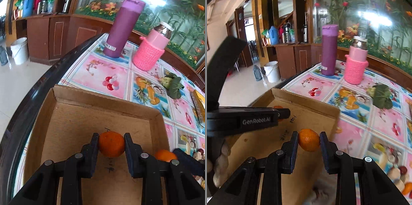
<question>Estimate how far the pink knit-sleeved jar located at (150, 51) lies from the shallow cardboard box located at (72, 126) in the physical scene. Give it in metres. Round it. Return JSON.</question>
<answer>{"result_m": 0.29}</answer>
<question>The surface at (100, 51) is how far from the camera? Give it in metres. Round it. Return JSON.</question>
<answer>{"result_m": 0.32}</answer>
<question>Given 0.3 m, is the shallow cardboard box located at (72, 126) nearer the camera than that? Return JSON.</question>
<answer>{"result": true}</answer>
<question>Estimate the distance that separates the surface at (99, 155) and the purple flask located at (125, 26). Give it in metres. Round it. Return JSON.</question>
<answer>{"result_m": 0.32}</answer>
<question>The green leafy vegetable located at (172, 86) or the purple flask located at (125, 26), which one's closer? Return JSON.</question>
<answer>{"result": "purple flask"}</answer>
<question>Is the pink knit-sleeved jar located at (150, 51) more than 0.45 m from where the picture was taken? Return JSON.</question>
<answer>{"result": false}</answer>
